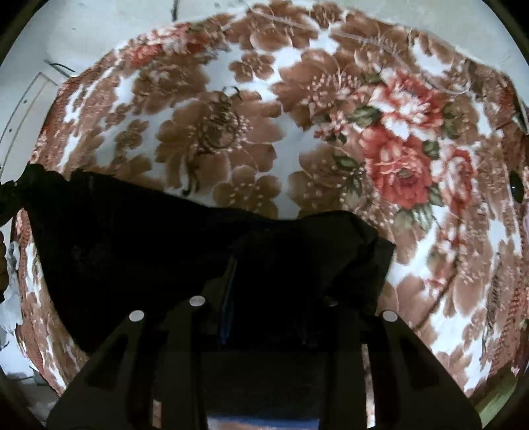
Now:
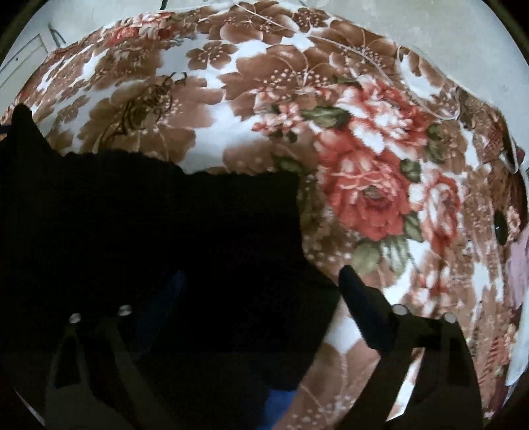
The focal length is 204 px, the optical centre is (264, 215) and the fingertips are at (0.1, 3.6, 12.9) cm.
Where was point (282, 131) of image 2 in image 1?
[335, 135]
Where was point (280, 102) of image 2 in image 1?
[329, 111]
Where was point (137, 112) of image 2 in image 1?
[211, 132]
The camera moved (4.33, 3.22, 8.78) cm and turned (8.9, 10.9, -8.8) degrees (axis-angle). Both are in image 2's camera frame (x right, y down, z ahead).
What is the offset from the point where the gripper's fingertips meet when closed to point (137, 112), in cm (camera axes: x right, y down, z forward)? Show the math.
Same point in image 1: (211, 132)
Lens distortion: too large to triangulate
Depth ≈ 19.9 cm
Right of the camera ≈ -16.4 cm
Down from the camera ≈ -13.2 cm
Offset = (right, down, depth) - fingertips = (-16.4, -13.2, 19.9) - (0.1, 3.6, 12.9) = (-16.5, -16.8, 7.0) cm
Would closing now pinch that exact spot? no
